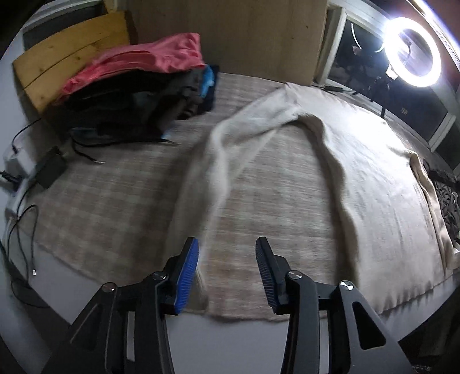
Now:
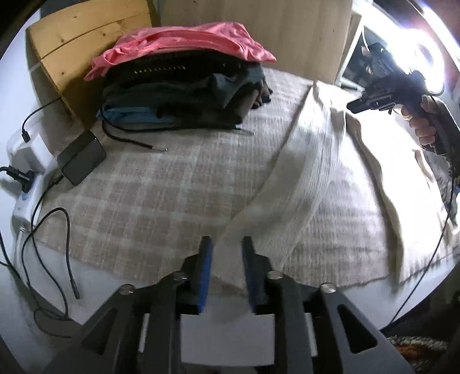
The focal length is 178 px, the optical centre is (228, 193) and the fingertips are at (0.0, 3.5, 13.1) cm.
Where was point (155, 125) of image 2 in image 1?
[103, 140]
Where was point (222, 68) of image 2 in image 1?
[147, 84]
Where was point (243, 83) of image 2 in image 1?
[160, 97]
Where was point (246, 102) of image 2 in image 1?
[168, 114]
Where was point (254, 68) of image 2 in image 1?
[179, 80]
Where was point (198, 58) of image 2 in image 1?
[128, 79]
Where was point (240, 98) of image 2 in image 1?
[165, 111]
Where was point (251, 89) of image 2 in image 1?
[176, 100]
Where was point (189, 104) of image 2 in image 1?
[118, 122]
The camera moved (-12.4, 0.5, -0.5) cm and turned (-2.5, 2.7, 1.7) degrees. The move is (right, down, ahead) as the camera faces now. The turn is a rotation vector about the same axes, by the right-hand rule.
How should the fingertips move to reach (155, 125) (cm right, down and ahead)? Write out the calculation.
In image 1: (103, 140)
Lens distortion: too large to triangulate
Depth ~ 22.1 cm
Right of the camera ~ -10.3 cm
Down from the camera ~ -9.6 cm
From the fingertips = (right, down, depth) - fingertips = (-10.3, -9.6, 22.1) - (0.0, 3.5, 13.1) = (-10.3, -13.1, 9.0) cm
Between the fingers? no
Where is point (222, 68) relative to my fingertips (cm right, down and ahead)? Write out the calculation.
In image 1: (147, 84)
Lens distortion: too large to triangulate
Depth ~ 19.2 cm
Right of the camera ~ -0.8 cm
Down from the camera ~ -16.7 cm
From the fingertips = (right, down, depth) - fingertips = (-0.8, -16.7, 19.2) - (0.0, 3.5, 13.1) = (-0.8, -20.2, 6.1) cm
Between the fingers? no
